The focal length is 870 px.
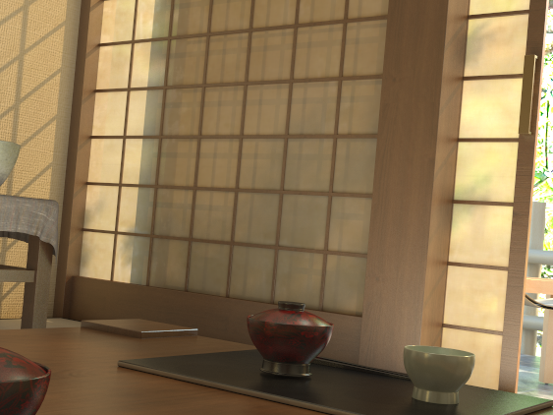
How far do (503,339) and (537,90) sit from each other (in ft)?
3.15

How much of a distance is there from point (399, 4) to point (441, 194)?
78cm

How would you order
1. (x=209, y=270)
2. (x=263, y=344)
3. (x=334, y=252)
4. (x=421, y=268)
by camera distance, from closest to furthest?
(x=263, y=344), (x=421, y=268), (x=334, y=252), (x=209, y=270)

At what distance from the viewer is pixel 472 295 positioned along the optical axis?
137 inches

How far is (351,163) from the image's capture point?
3728mm

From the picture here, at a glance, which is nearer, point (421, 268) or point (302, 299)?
point (421, 268)

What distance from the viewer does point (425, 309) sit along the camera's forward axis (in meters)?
3.41

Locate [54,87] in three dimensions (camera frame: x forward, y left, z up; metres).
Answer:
(4.52, 1.17, 0.63)

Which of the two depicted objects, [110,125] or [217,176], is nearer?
[217,176]

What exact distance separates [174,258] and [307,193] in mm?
823

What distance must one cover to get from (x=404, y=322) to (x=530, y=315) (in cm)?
281

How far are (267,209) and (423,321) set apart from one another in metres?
0.93

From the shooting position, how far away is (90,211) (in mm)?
4613

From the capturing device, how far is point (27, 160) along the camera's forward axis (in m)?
4.40

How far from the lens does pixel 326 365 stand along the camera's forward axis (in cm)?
111

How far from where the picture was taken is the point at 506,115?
3.48 metres

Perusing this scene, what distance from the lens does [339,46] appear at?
3.81 meters

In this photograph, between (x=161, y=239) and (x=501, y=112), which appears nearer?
(x=501, y=112)

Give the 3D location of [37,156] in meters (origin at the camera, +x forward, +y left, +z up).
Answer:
(4.45, 1.24, 0.26)

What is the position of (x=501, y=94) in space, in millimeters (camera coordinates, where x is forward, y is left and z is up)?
(3495, -882, 442)

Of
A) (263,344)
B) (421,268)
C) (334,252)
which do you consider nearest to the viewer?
(263,344)

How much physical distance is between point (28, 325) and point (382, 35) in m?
1.94

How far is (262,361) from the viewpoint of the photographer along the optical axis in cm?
109
